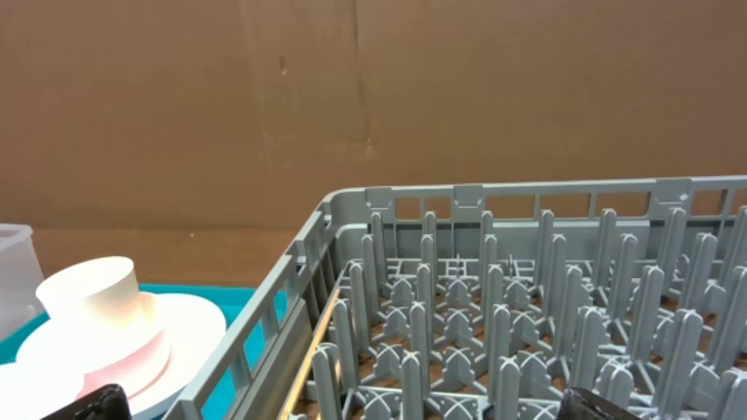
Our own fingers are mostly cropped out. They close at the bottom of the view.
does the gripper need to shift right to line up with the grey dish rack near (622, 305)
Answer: Yes
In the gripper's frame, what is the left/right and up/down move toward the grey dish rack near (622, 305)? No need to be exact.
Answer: Right 24 cm, then down 13 cm
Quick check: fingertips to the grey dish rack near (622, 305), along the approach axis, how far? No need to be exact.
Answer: 25 cm
